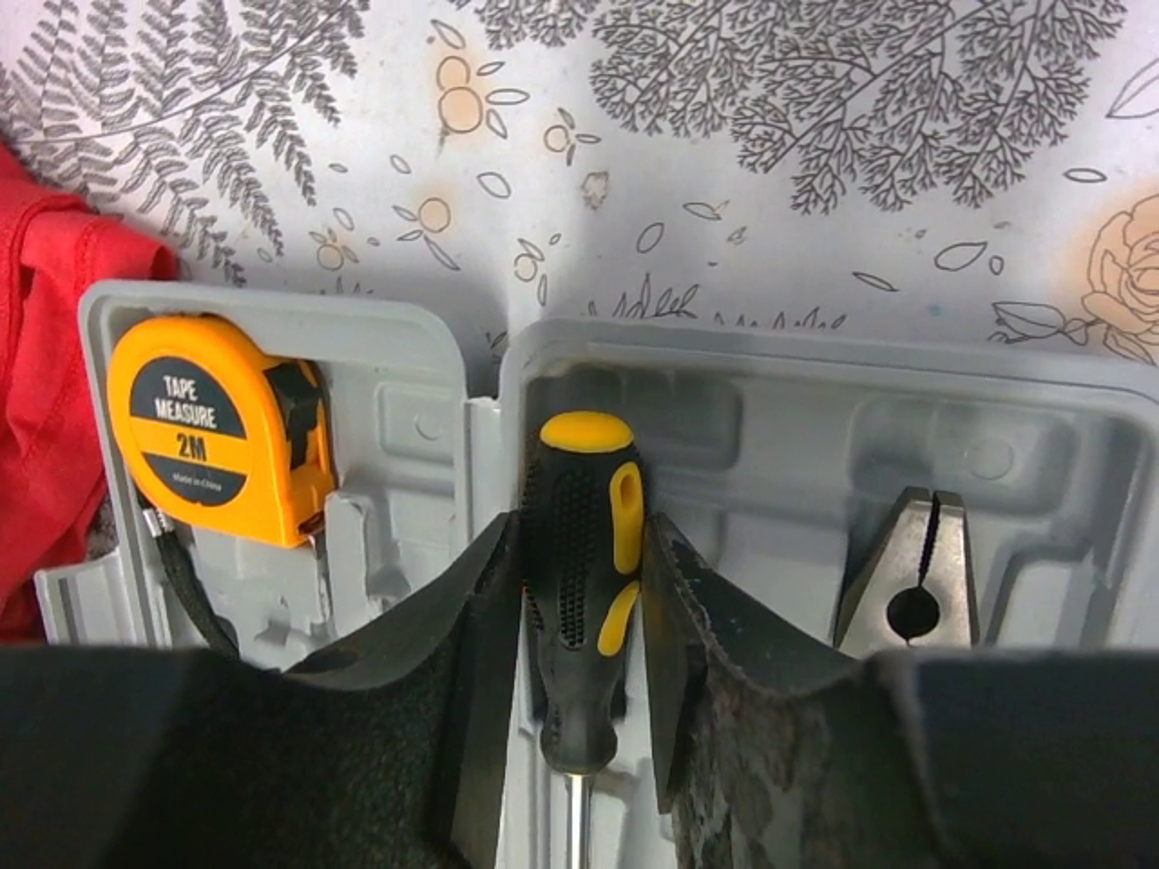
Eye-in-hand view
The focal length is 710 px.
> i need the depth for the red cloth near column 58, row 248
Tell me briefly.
19 cm from the camera.
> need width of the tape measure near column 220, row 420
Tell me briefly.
About 6 cm, judging by the image.
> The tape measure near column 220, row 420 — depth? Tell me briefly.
Close to 17 cm.
